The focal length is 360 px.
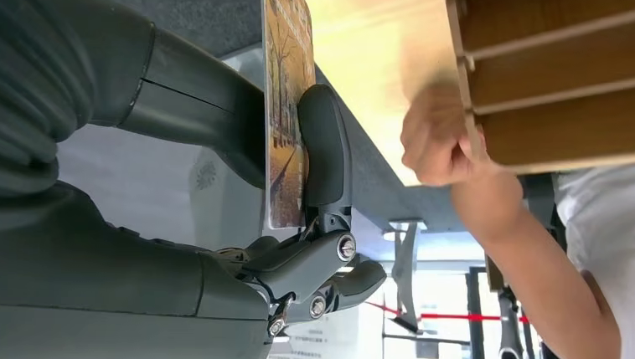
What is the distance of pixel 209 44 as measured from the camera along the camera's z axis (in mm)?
1492

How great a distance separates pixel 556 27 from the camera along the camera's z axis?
0.140m

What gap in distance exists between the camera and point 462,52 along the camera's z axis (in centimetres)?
15.7

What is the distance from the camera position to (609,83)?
5.60 inches

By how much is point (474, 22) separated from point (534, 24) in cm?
2.4

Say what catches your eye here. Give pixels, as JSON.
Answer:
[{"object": "ID card", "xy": [287, 101]}]

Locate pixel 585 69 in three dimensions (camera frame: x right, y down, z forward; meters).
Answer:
(0.109, -0.045, 0.149)

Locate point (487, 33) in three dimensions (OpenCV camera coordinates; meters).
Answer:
(0.072, -0.062, 0.154)

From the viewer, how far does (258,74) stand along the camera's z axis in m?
1.505

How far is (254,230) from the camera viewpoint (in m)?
1.315

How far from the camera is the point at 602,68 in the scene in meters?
0.145

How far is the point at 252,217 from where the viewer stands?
1.324 meters
